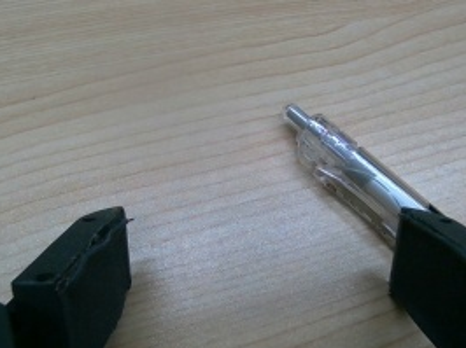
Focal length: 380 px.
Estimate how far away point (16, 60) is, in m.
0.148
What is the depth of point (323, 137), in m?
0.118
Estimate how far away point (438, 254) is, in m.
0.074
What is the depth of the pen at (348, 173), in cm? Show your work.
Physical size ≈ 1.5 cm
Edge pixels: (332, 191), (368, 152)
Size in pixels = √((368 - 332)² + (191 - 152)²) = 53 px
Depth = focal length × physical size / size in pixels = 380 × 1.5 / 53 = 10.8 cm
